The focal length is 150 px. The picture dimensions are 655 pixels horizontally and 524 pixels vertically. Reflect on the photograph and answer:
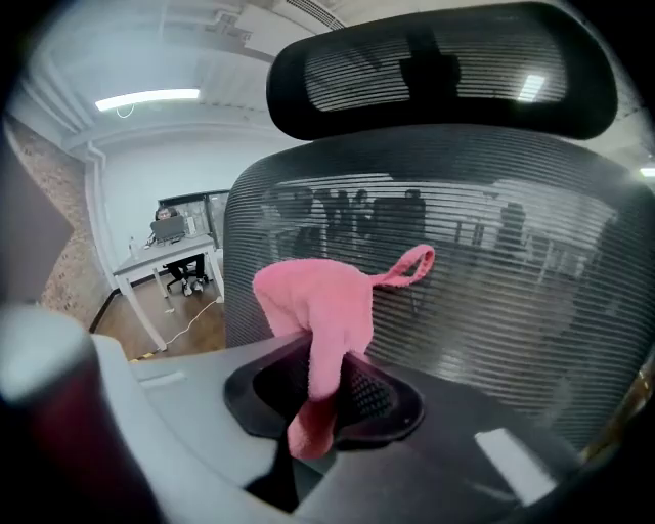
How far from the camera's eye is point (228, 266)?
7.15 inches

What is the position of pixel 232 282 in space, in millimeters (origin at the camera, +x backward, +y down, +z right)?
(-177, 32, -121)

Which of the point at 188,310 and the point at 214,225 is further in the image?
the point at 214,225

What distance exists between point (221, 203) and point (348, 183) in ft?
11.808

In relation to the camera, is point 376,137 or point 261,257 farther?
point 261,257

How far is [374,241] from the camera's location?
0.390 feet

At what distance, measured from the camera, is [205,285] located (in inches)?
70.70

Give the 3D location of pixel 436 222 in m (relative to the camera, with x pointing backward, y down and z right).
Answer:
(-0.100, -0.027, 0.082)

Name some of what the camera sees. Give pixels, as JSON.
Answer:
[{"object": "pink cloth", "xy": [310, 303]}, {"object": "headrest", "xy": [440, 73]}]

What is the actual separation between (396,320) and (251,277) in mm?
155

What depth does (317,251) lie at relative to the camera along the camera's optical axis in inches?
5.41

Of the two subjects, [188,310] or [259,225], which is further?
[188,310]

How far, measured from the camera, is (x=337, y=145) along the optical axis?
0.132 m

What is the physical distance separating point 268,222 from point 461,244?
0.587 ft

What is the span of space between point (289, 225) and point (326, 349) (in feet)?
0.379

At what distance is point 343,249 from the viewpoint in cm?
12.8

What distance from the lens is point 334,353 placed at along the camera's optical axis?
0.085m

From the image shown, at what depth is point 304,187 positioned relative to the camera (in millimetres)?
144
